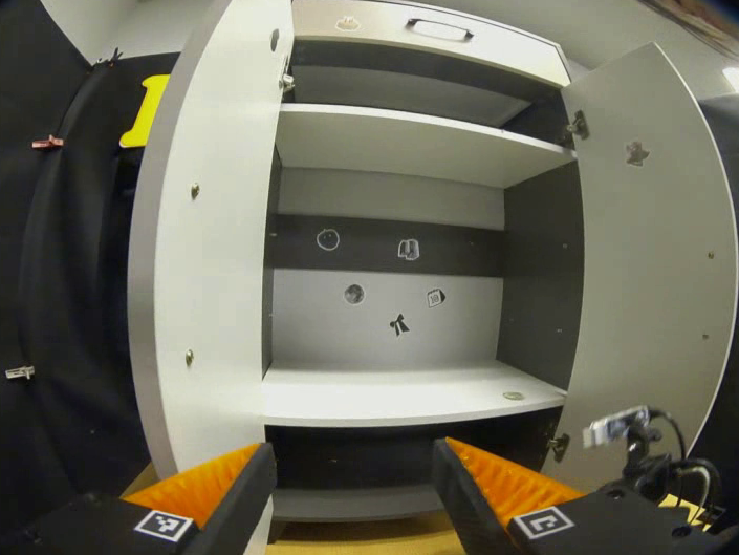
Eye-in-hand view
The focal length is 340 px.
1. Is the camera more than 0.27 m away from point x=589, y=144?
Yes
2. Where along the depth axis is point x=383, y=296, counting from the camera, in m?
It's about 0.676 m away.
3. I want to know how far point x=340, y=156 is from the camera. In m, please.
Approximately 0.574 m.
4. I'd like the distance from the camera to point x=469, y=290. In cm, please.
Around 70.4 cm.
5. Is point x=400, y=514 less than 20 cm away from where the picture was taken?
No
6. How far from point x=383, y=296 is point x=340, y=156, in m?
Roughly 0.320 m.
